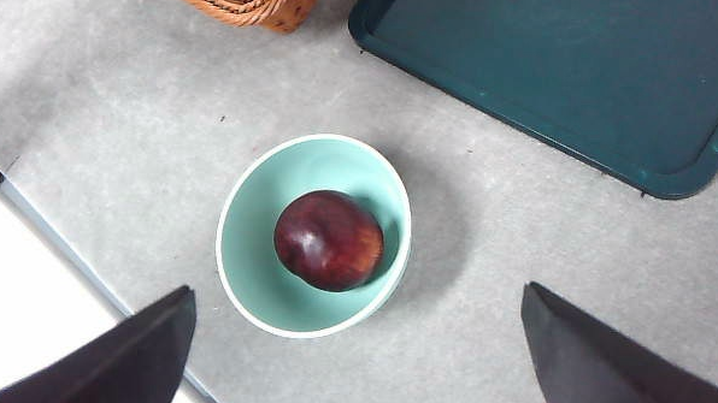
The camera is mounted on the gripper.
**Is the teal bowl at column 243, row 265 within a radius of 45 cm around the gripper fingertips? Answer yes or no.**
Yes

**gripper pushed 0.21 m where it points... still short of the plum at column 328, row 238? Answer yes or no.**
No

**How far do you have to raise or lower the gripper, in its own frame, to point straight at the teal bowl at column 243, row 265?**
10.4 cm down

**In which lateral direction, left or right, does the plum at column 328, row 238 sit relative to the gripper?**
Left

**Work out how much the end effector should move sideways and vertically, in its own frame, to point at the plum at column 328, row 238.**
1.8 cm left, 7.3 cm down

